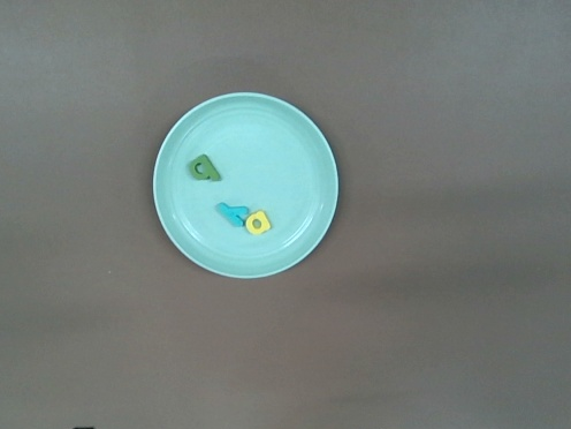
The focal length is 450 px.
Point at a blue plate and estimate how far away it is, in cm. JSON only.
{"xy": [272, 158], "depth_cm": 48.5}
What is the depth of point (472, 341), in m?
0.567
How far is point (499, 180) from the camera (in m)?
0.497
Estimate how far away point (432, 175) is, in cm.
49.5
